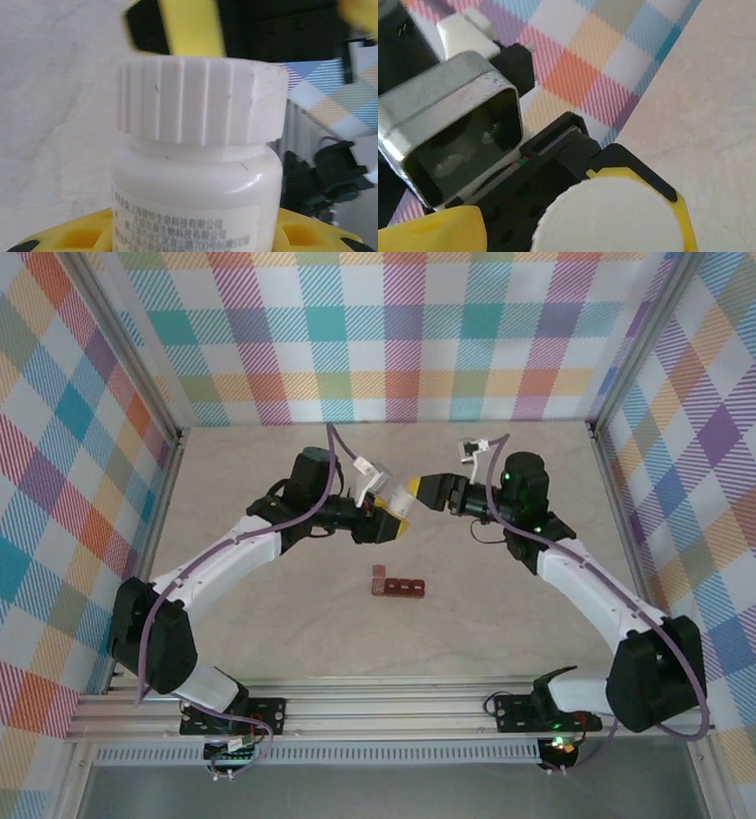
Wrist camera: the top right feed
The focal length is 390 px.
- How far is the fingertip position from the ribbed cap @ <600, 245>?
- Around 15 millimeters, I'd say.
